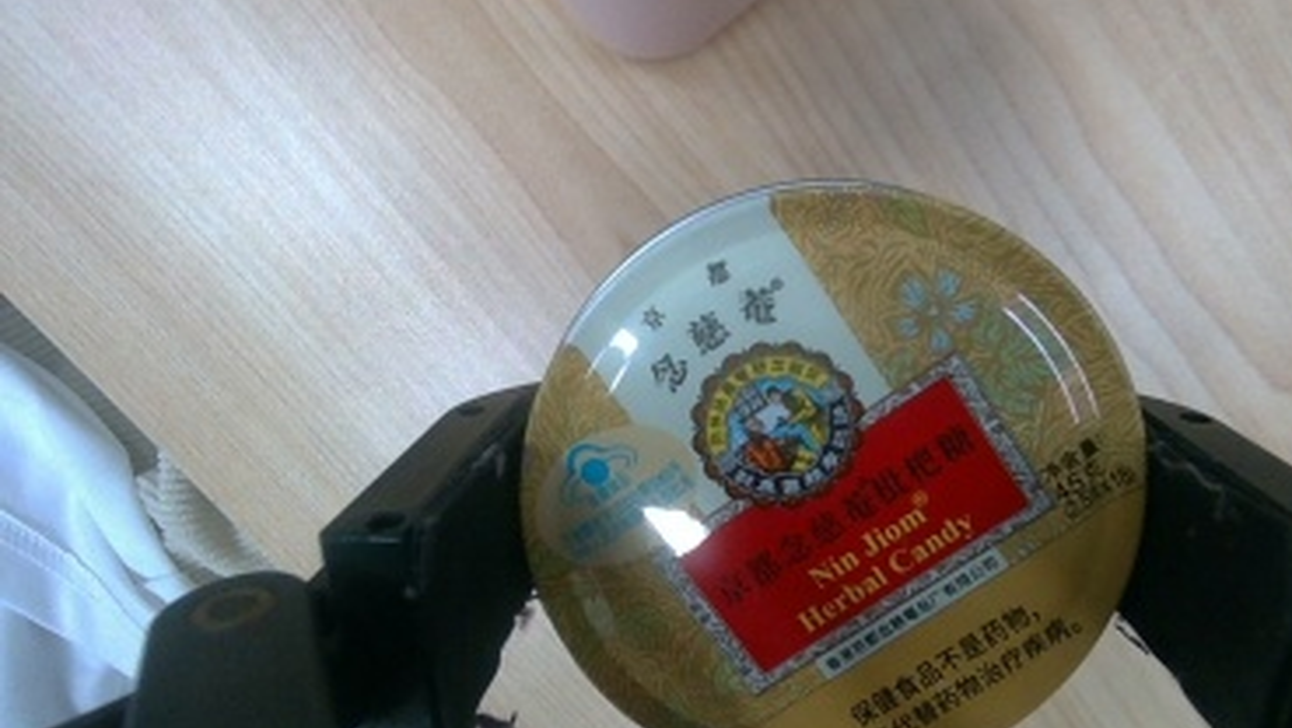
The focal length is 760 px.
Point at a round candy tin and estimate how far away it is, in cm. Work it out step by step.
Location: (831, 498)
Endpoints: (523, 481), (1143, 481)
Apparent span = 1143 - 523 = 620 px
Actual span ≈ 6.6 cm
Distance = focal length · actual span / apparent span = 760 · 6.6 / 620 = 8.1 cm
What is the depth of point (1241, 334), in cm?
21.0
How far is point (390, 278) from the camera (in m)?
0.19
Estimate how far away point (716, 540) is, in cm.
8.0
